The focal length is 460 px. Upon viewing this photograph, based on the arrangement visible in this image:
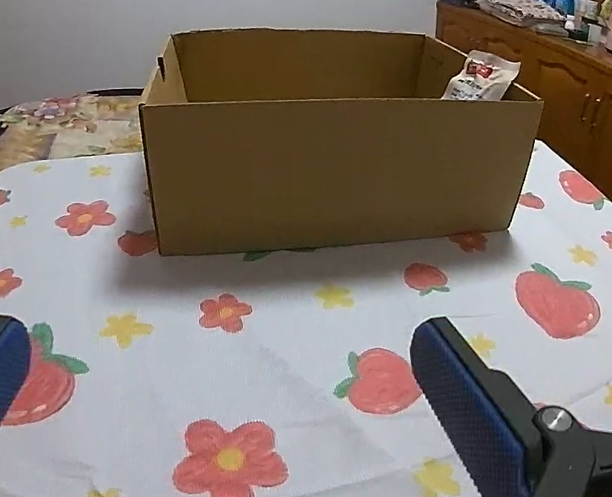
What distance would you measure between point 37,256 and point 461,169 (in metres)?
0.34

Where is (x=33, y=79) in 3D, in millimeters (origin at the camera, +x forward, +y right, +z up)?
(1843, -1330, 823)

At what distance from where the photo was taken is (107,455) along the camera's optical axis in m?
0.20

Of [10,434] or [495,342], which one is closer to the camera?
[10,434]

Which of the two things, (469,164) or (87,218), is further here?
(87,218)

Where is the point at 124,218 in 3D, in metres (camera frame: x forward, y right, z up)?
(0.372, -0.157, 0.024)

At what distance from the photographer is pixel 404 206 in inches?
13.75

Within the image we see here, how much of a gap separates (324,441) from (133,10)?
213.4cm

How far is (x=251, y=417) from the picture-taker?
0.23 metres

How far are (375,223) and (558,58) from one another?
5.218ft

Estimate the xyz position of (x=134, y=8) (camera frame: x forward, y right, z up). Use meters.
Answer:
(1.792, -0.770, 1.111)

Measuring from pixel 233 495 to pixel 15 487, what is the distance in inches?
4.37

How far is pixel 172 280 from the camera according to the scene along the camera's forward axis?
0.32 m

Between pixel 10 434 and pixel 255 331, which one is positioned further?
pixel 255 331

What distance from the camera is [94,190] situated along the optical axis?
1.333 ft

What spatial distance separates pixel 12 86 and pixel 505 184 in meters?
2.31

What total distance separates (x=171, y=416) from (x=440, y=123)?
10.09 inches

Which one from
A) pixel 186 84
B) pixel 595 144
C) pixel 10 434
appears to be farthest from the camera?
pixel 595 144

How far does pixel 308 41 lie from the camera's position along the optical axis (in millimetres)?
473

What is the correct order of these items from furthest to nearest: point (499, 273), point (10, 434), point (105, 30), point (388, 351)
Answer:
1. point (105, 30)
2. point (499, 273)
3. point (388, 351)
4. point (10, 434)

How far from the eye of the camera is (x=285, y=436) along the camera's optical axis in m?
0.23

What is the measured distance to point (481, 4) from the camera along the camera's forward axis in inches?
71.22

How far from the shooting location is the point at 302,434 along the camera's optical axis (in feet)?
0.75
